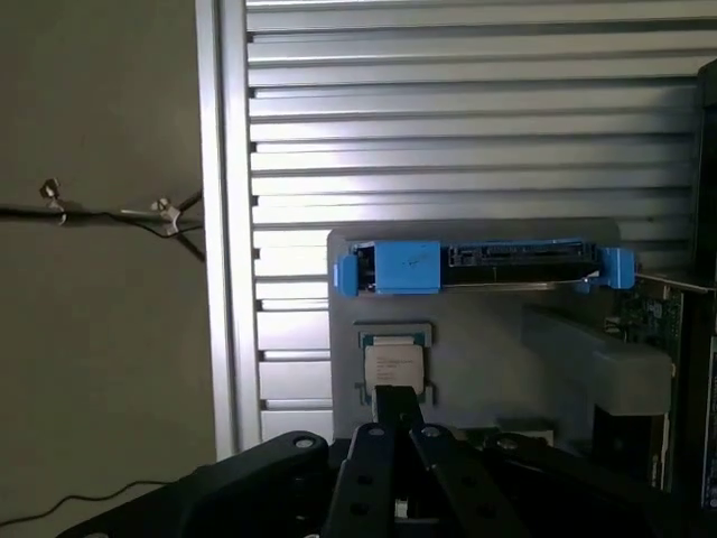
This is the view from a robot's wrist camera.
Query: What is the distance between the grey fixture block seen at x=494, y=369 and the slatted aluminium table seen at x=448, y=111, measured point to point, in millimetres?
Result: Roughly 191 millimetres.
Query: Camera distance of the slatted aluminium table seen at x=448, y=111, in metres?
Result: Roughly 0.317 metres.
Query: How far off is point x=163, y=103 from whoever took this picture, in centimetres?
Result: Roughly 110.4 centimetres.
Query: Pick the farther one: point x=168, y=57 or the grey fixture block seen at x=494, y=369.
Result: Point x=168, y=57.
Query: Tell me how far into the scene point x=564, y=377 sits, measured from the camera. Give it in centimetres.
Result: Roughly 32.3 centimetres.
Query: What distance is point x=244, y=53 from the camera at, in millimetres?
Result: Roughly 315 millimetres.
